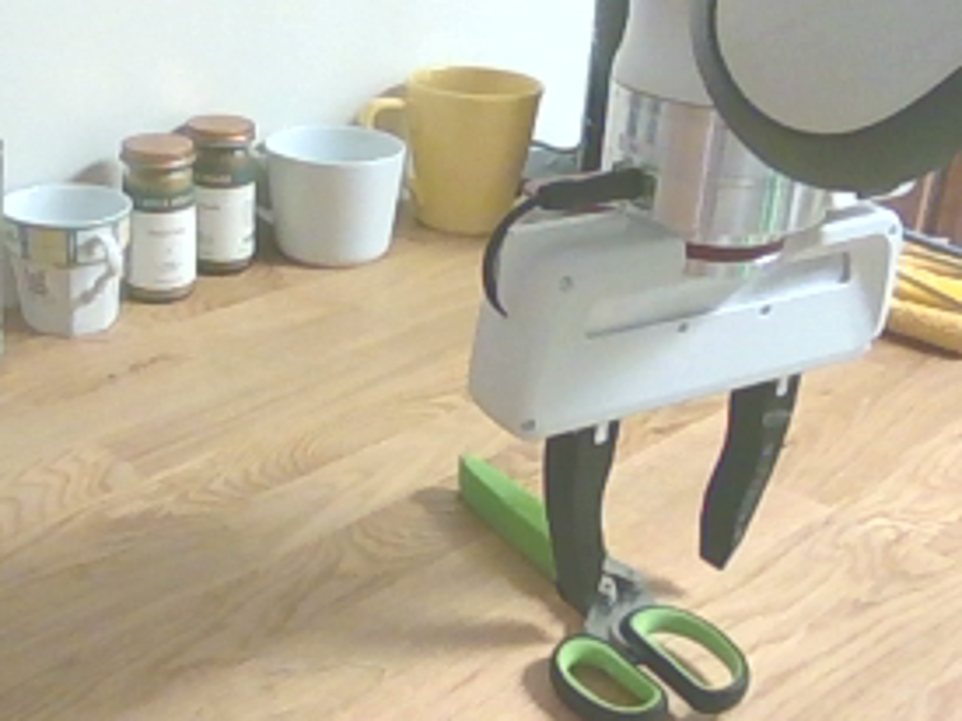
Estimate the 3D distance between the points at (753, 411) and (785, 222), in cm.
11.7
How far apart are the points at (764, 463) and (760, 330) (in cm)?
7.5
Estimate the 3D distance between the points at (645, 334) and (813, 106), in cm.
16.8
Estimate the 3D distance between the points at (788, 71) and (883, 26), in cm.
2.7
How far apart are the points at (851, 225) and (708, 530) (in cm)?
16.1
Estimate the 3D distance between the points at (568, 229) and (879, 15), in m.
0.168
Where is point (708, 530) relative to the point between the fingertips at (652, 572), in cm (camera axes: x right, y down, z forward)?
3.0, -1.6, 2.1
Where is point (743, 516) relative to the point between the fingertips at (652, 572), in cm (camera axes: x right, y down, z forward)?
4.0, -2.5, -0.1
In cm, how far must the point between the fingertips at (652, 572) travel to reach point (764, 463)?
6.9
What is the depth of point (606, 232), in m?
0.501
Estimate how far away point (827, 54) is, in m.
0.358
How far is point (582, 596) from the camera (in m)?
0.576
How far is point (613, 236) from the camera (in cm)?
50.0
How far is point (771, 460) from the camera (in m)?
0.604
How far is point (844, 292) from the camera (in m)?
0.574
